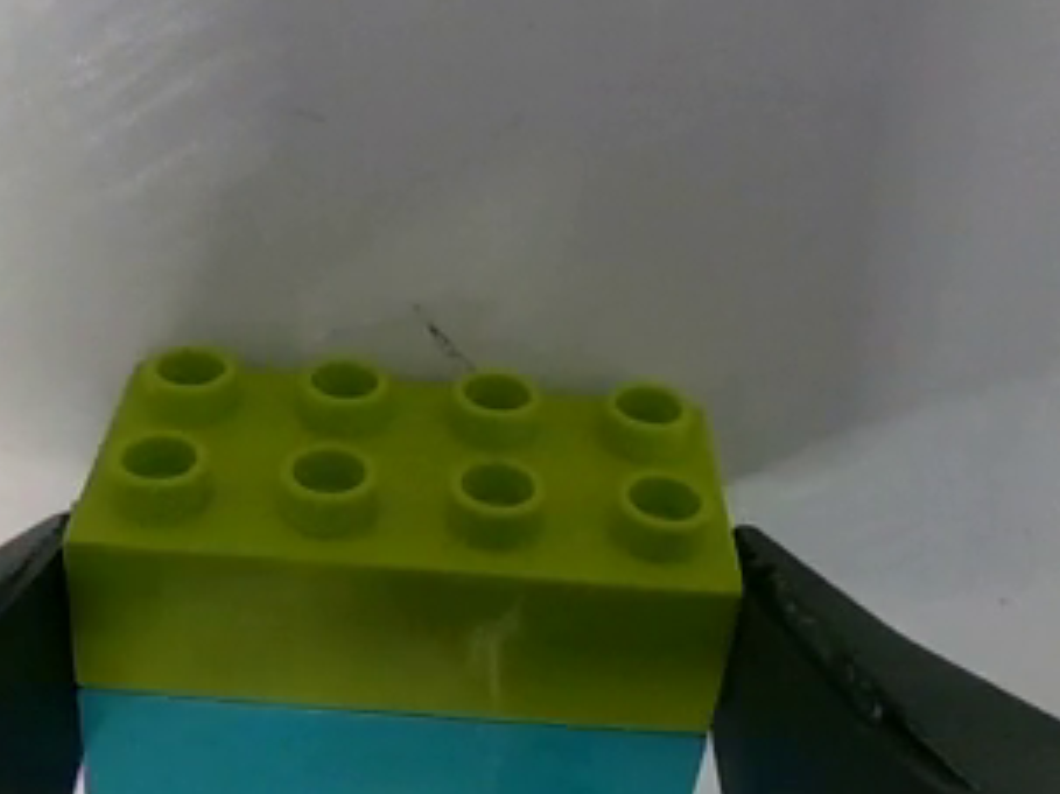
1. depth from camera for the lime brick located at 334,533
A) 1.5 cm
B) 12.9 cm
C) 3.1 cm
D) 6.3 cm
B) 12.9 cm
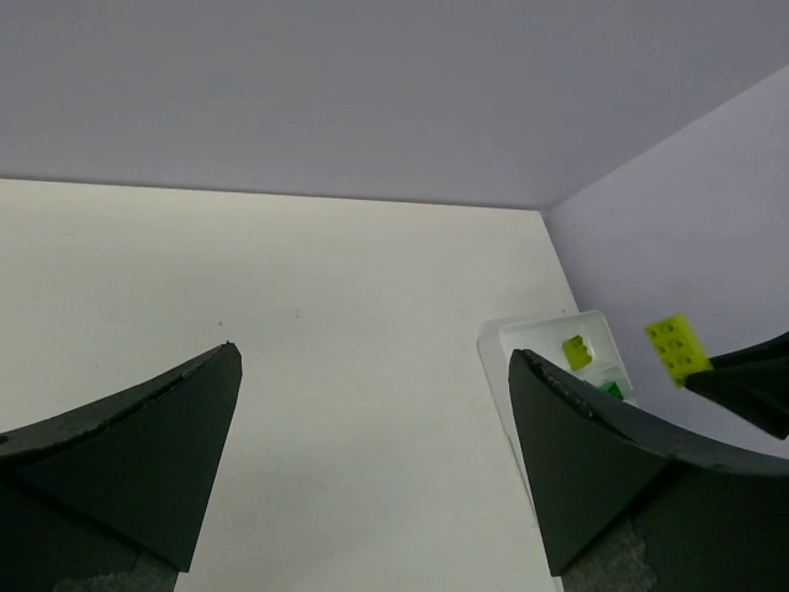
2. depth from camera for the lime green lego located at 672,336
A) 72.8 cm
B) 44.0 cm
B) 44.0 cm
